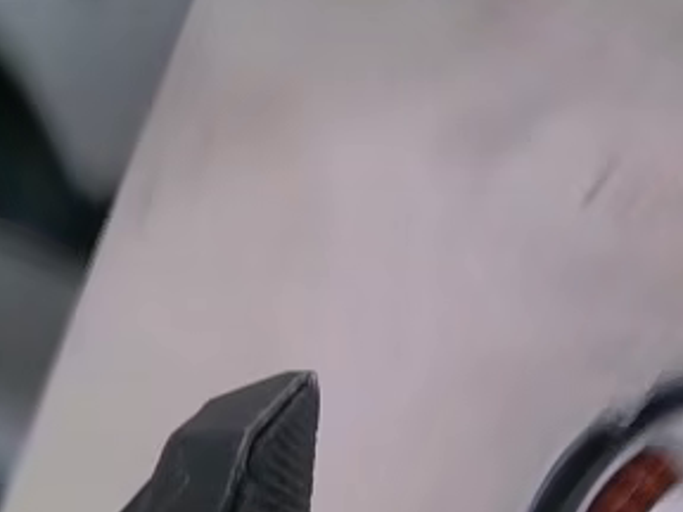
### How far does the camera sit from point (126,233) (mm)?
235

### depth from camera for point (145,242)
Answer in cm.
23.1

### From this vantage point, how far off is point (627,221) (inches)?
7.9

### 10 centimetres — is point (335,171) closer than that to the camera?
No.

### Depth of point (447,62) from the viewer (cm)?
24.1

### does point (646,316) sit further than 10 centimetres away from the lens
Yes.

